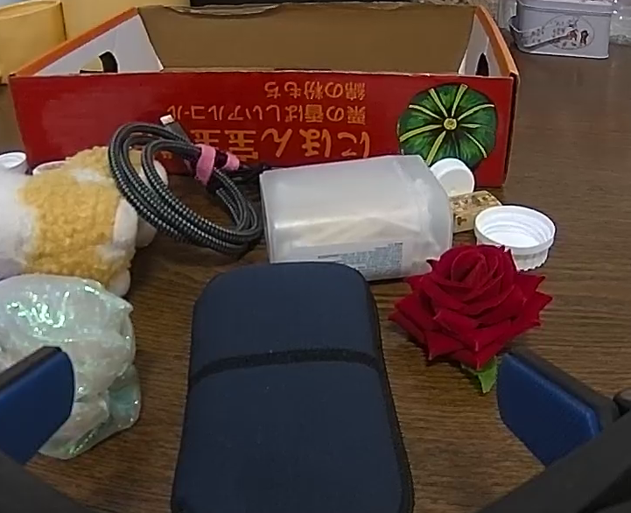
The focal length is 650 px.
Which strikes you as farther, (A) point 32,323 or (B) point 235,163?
(B) point 235,163

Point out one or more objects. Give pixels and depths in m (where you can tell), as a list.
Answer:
- crumpled clear plastic bag (68, 339)
- clear plastic container (357, 216)
- dark blue case (287, 391): 0.203 m
- coiled black cable (182, 186)
- red cardboard box (261, 111): 0.374 m

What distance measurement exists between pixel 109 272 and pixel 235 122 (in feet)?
0.47

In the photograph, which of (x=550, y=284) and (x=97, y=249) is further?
(x=550, y=284)

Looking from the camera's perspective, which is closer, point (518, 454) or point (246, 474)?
point (246, 474)

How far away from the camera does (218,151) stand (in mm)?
363

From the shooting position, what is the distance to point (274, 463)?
182 millimetres

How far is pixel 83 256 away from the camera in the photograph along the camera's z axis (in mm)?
265

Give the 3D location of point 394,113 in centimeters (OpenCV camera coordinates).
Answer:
(4.5, -8.1, 36.4)

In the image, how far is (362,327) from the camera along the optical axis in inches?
9.19

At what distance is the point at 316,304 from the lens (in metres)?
0.24

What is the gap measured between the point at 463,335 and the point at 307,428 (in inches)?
3.09

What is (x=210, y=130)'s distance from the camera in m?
0.39

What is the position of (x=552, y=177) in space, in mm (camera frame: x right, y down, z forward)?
(151, -48, 394)

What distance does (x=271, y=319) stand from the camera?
0.24 metres

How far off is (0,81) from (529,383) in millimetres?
670

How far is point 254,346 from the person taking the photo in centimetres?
22.3

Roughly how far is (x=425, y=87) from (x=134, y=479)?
0.25 meters
